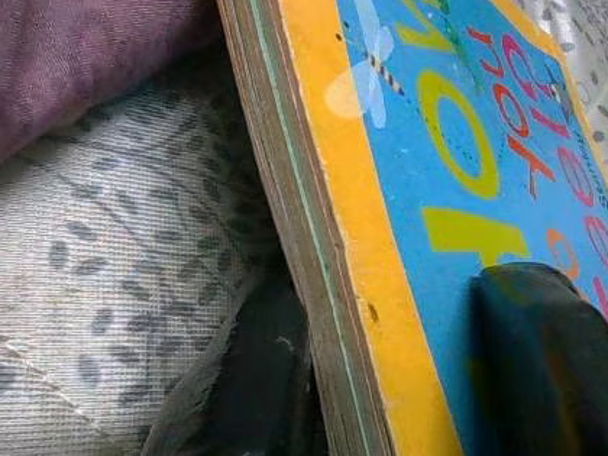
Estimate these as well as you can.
**Question:** What depth would a depth sensor at the camera report for the spot at (426, 243), in centimetres?
**Answer:** Approx. 9.7 cm.

**Question:** What is the distance between the spot at (424, 48) and the spot at (582, 280), measured point to point, in centimetres?
**Answer:** Approx. 6.9 cm.

**Question:** How far away does the spot at (378, 252) sit from the point where this was shot, in centimetres?
**Answer:** Approx. 8.7 cm.

